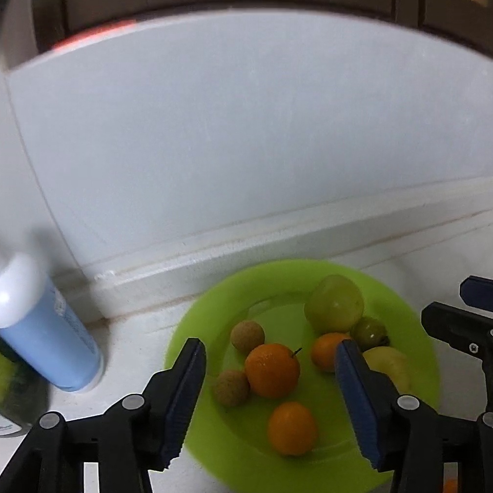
The breadth of the largest seen at (273, 370) is about 3.9 centimeters.
The white-and-blue pump bottle seen at (30, 323) and the big green apple seen at (334, 304) differ in depth, and the closer of them is the white-and-blue pump bottle.
The lime green plate seen at (225, 470) sits 16.3 centimeters from the camera.
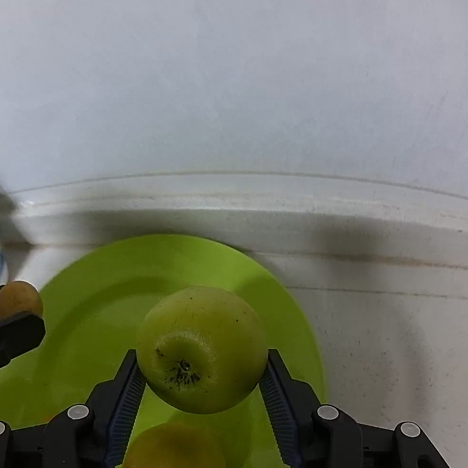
The breadth of the green apple seen at (201, 347) is about 4.7 centimeters.
The green apple seen at (201, 347) sits 9.1 centimeters from the camera.
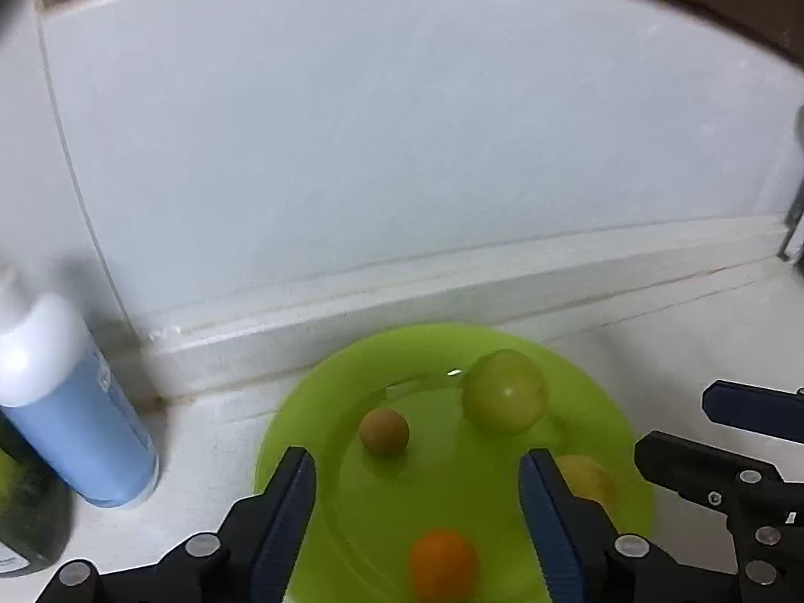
The breadth of the small brown fruit seen at (382, 429) is about 2.9 centimeters.
The orange fruit seen at (442, 566) sits 18.7 centimeters from the camera.
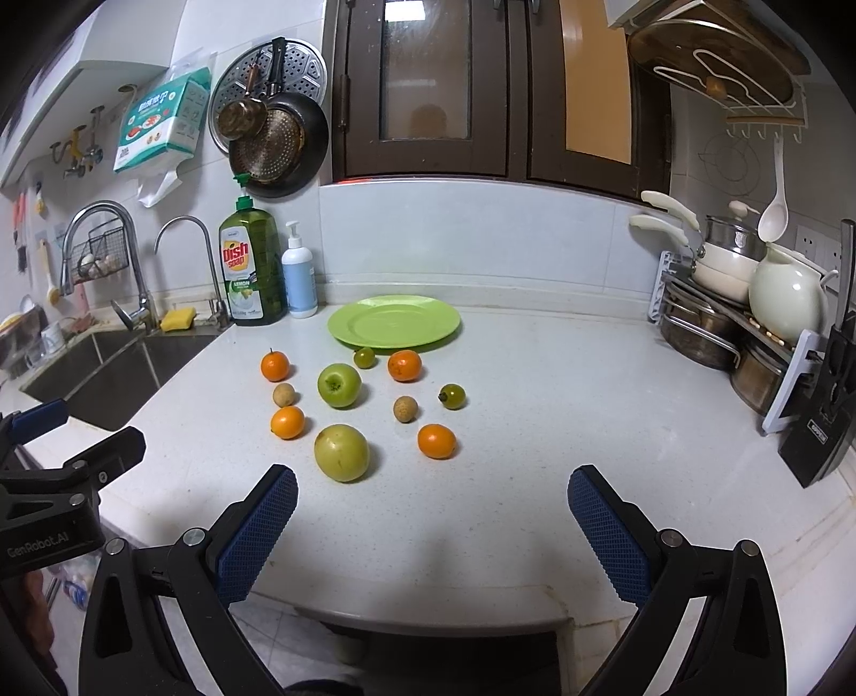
The breadth of the kumquat seen at (437, 440) is about 3.7 centimeters.
The yellow-green apple seen at (341, 453) sits 25.5 centimeters from the camera.
